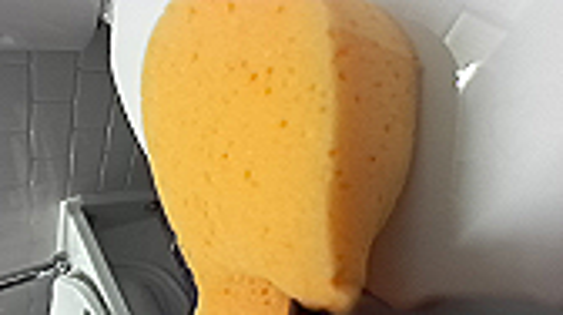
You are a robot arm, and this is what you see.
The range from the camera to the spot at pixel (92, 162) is 79 cm.
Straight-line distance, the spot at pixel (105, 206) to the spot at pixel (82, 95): 36 cm.
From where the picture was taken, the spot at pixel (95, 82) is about 67 cm away.
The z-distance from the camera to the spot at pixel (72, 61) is 61 cm.
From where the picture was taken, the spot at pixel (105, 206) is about 88 cm away.
